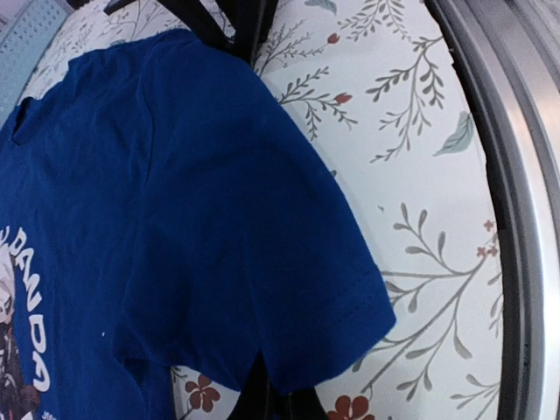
Q: Tell me the distance between the camera and the spot at [25, 284]. Report lengths in cm. No need to be exact. Use a full sentence.
A: The spot at [25, 284] is at a depth of 17 centimeters.
Q: Estimate how far from the lens the spot at [465, 201] is. Report lengths in cm. No need to be exact. Use a full sentence.
A: Measured from the camera, the spot at [465, 201] is 10 centimeters away.
Q: Measure the straight-line distance from the spot at [242, 402] to the spot at [58, 199]. Report lengths in cm. No need to be exact. Use a full sentence.
A: As the crow flies, the spot at [242, 402] to the spot at [58, 199] is 20 centimeters.
Q: Depth to the spot at [454, 161], please. Report lengths in cm. No need to be exact. Use a full sentence.
A: Measured from the camera, the spot at [454, 161] is 11 centimeters away.
